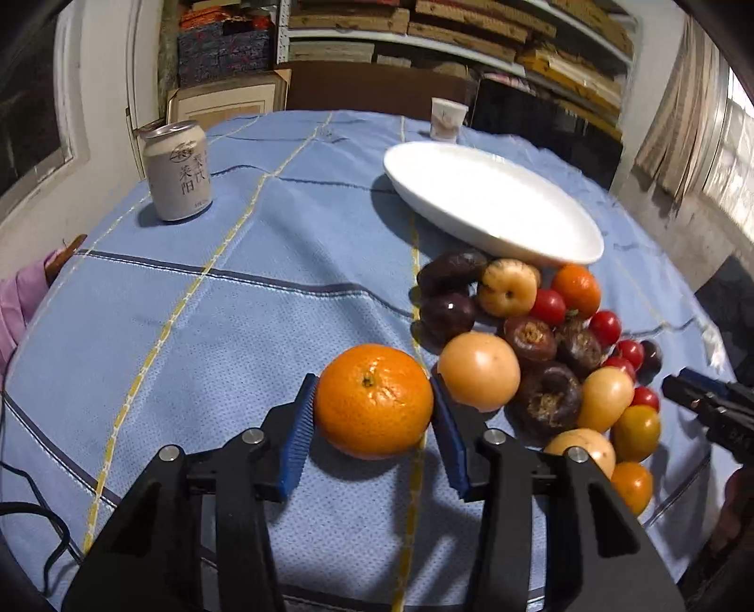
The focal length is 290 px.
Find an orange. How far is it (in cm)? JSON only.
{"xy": [372, 398], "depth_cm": 9.6}
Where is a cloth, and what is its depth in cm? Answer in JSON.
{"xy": [171, 332], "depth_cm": 14.4}
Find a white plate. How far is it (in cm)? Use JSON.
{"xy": [475, 194], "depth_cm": 30.5}
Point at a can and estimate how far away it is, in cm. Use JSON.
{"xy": [174, 154], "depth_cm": 17.4}
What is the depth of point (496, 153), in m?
0.50
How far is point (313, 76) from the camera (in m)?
0.97
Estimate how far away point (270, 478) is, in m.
0.06
